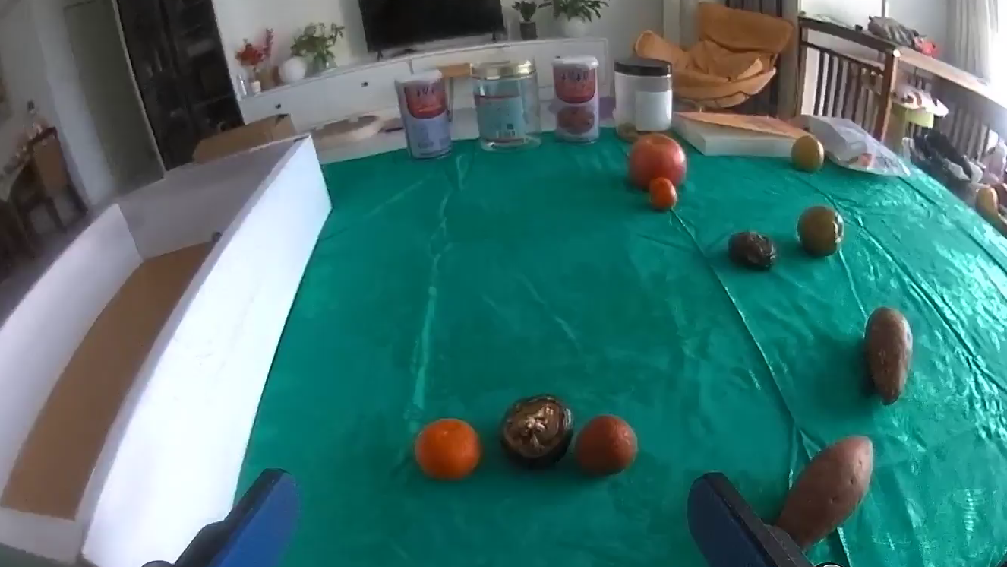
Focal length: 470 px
Suppose the dark brown fruit seen at (836,479) moved straight down the image without any sideways drift. Would it end up in the left half of the frame?
(A) no
(B) yes
Answer:
A
With image x growing to the right, if the target is the dark brown fruit seen at (836,479) and the gripper is at the bright orange seen at (448,448), is the error (target x minus gripper x) negative or positive?
(A) negative
(B) positive
Answer:
B
